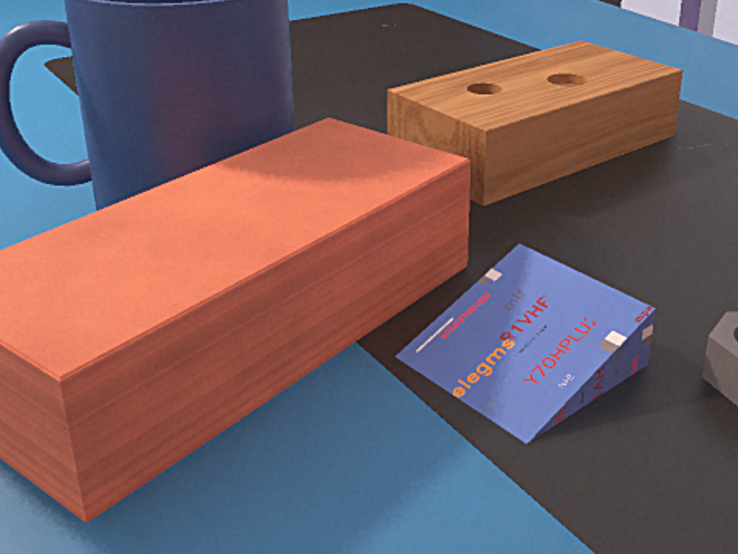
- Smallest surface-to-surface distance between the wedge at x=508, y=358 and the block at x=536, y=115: 8.0 centimetres
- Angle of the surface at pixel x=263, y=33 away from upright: 0 deg
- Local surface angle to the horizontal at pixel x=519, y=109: 0 deg
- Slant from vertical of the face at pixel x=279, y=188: 90 deg
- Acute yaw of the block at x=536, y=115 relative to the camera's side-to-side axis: 37 deg
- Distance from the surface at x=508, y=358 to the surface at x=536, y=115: 15.9 centimetres
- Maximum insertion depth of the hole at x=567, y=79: 0.5 centimetres
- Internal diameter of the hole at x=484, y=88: 1.8 centimetres
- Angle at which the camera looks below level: 30 deg
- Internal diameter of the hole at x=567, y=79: 2.1 centimetres
